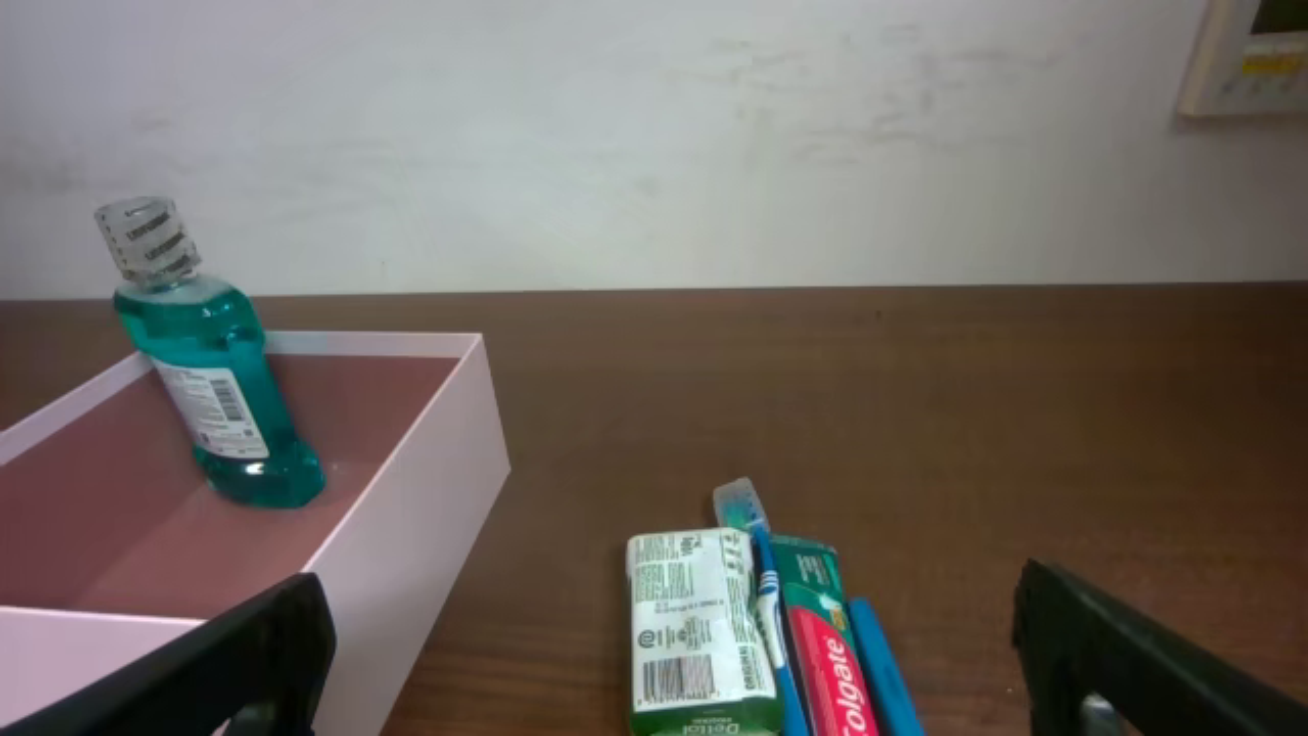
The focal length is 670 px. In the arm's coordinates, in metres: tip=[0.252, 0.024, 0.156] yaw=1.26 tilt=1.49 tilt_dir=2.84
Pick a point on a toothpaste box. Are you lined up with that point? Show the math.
Toothpaste box: at (824, 661)
Where the gripper would land, going straight down: below the image
Gap right in the image ≈ 0.059 m
Gap up in the image ≈ 0.103 m
Image right, in the arm's axes = (cos(yaw), sin(yaw)) = (cos(1.26), sin(1.26)) = (0.306, 0.952)
Image up, in the arm's axes = (-sin(yaw), cos(yaw)) = (-0.952, 0.306)
Move = gap right × image right + gap up × image up = 0.059 × (0.306, 0.952) + 0.103 × (-0.952, 0.306) = (-0.080, 0.088) m
Goal = tip + move = (0.252, 0.024) + (-0.080, 0.088) = (0.172, 0.112) m
Distance to move = √((-0.080)² + 0.088²) = 0.119 m
Lined up (within 0.02 m)? 0.119 ≥ 0.02, so no
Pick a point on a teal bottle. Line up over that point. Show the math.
Teal bottle: at (189, 315)
Where the gripper would land, going straight down: below the image
Gap right in the image ≈ -0.222 m
Gap up in the image ≈ 0.217 m
Image right, in the arm's axes = (cos(yaw), sin(yaw)) = (cos(1.26), sin(1.26)) = (0.306, 0.952)
Image up, in the arm's axes = (-sin(yaw), cos(yaw)) = (-0.952, 0.306)
Move = gap right × image right + gap up × image up = -0.222 × (0.306, 0.952) + 0.217 × (-0.952, 0.306) = (-0.275, -0.145) m
Goal = tip + move = (0.252, 0.024) + (-0.275, -0.145) = (-0.023, -0.121) m
Distance to move = √((-0.275)² + (-0.145)²) = 0.311 m
Lined up before the move (within 0.02 m)? 0.311 ≥ 0.02, so no
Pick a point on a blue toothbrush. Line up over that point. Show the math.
Blue toothbrush: at (738, 508)
Where the gripper would land, going straight down: below the image
Gap right in the image ≈ 0.038 m
Gap up in the image ≈ 0.200 m
Image right, in the arm's axes = (cos(yaw), sin(yaw)) = (cos(1.26), sin(1.26)) = (0.306, 0.952)
Image up, in the arm's axes = (-sin(yaw), cos(yaw)) = (-0.952, 0.306)
Move = gap right × image right + gap up × image up = 0.038 × (0.306, 0.952) + 0.200 × (-0.952, 0.306) = (-0.179, 0.097) m
Goal = tip + move = (0.252, 0.024) + (-0.179, 0.097) = (0.073, 0.121) m
Distance to move = √((-0.179)² + 0.097²) = 0.204 m
Lined up before the move (within 0.02 m)? 0.204 ≥ 0.02, so no
